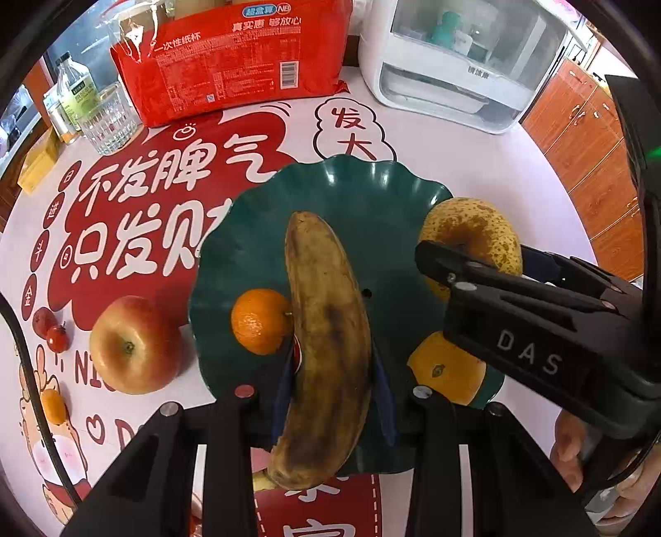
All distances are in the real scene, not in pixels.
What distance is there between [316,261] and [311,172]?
11.9 centimetres

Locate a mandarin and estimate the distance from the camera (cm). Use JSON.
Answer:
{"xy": [260, 322], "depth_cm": 13.7}

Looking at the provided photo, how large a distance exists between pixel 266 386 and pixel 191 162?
0.819 feet

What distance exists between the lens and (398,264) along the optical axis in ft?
0.623

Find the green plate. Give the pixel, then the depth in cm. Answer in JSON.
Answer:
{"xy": [372, 193], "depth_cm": 20.4}

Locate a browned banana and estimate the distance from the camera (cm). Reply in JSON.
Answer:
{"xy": [326, 330], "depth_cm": 9.9}

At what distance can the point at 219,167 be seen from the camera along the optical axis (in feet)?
0.732

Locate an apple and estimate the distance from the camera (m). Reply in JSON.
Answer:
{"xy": [134, 343], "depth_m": 0.114}

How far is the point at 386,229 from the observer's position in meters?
0.199

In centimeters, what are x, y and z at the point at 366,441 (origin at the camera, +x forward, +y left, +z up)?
(13.6, -2.4, -10.2)

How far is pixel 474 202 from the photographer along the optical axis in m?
0.124

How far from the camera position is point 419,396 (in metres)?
0.074

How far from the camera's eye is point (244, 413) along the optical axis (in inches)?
2.78

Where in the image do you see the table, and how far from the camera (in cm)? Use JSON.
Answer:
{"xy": [495, 165], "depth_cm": 27.1}

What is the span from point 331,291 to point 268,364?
4.0 cm

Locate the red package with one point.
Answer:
[244, 62]

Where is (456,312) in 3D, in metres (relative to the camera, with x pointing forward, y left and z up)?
(0.071, -0.039, -0.010)

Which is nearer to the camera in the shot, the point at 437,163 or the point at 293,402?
the point at 293,402

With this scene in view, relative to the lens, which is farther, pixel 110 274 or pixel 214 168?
pixel 214 168

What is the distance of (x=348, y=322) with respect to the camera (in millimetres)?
102

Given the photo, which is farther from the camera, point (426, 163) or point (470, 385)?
point (426, 163)

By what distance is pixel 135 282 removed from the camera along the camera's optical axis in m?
0.175

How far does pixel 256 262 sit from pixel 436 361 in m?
0.135
